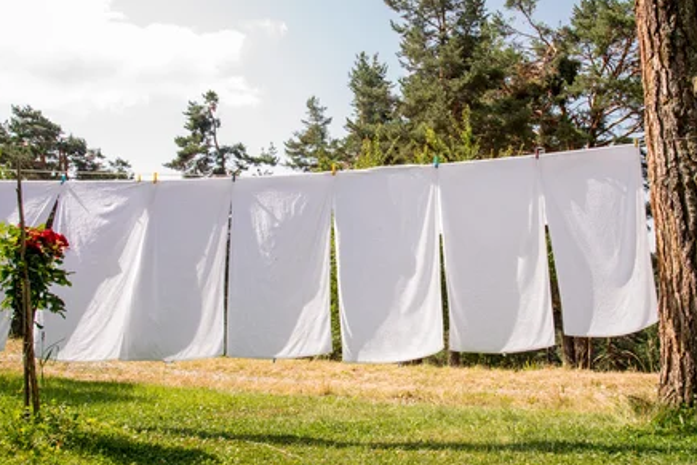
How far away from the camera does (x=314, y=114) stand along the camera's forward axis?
29722mm

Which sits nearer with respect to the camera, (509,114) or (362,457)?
(362,457)

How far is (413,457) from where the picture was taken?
373 cm

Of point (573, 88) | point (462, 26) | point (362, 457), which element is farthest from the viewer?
point (462, 26)

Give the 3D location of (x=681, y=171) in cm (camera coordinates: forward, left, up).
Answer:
(414, -250, 46)

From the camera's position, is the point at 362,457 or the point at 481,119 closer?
the point at 362,457

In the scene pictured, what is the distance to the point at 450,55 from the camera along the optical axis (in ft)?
53.0

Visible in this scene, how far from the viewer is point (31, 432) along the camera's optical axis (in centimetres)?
381

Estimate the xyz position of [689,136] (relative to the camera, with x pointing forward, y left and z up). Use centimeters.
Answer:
(415, -257, 72)

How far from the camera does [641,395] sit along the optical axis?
4577 mm

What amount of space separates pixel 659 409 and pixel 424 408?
2.11 metres

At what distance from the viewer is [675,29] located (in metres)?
4.23

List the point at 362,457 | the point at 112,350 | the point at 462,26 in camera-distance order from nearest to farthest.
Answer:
1. the point at 362,457
2. the point at 112,350
3. the point at 462,26

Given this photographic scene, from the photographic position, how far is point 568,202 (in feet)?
15.8

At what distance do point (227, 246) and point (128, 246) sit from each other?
3.18 feet

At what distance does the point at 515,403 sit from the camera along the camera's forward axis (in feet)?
19.4

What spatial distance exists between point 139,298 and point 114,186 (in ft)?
4.01

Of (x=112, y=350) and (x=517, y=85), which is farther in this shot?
(x=517, y=85)

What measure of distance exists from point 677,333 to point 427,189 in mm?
2332

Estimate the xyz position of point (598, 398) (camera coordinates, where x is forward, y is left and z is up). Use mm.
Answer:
(5564, -2495, -1655)

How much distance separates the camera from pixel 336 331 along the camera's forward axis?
1329 cm

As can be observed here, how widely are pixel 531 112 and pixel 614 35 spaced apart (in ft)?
8.90

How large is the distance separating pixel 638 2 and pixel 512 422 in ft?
11.8
